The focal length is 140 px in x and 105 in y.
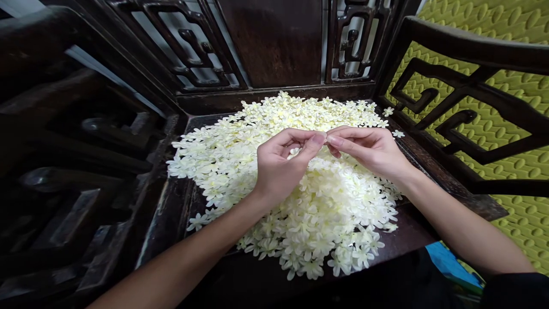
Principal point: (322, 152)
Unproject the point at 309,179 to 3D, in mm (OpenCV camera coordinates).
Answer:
(-20, 56, 220)

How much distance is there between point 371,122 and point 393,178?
25.9 cm

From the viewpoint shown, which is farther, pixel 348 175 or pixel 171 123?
pixel 171 123

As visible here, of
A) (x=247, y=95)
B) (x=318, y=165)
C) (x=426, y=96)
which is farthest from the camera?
(x=247, y=95)

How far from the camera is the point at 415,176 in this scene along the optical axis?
18.0cm

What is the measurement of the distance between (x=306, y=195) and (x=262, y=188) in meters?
0.072

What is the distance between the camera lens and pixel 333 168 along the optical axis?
21.8 cm

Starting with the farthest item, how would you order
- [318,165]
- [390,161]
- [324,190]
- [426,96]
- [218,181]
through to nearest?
[426,96] > [218,181] > [318,165] > [324,190] > [390,161]

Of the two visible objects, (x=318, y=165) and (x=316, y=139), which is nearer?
(x=316, y=139)

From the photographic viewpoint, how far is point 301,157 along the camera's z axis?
15.7 centimetres

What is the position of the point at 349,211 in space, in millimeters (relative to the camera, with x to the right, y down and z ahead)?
(38, 108, 192)

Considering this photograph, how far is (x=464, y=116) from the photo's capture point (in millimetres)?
254

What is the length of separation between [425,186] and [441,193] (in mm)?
29

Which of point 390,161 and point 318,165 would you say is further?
point 318,165

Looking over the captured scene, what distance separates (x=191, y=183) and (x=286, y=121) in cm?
24.4

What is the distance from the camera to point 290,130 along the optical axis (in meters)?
0.168

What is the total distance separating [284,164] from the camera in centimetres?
15.1

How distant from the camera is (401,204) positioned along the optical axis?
0.860ft

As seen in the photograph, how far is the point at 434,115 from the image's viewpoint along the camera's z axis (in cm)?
30.9

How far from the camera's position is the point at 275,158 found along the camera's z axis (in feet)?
0.523

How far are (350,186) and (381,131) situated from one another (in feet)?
0.378

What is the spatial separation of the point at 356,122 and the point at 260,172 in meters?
0.306

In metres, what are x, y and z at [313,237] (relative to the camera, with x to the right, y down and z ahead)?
(-0.012, 0.144, 0.178)
